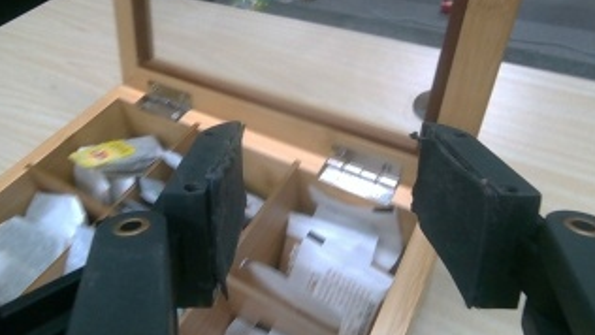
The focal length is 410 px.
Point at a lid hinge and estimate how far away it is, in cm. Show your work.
Pixel: (362, 174)
Opposite edges: (328, 160), (396, 187)
Size in the image = √((396 − 328)² + (187 − 160)²) = 73 px
Physical size ≈ 3.7 cm
Distance from the camera = focal length × physical size ÷ size in the image = 410 × 3.7 ÷ 73 = 20.8 cm
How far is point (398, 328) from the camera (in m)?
0.154
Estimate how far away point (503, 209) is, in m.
0.069
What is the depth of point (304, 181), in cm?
21.9
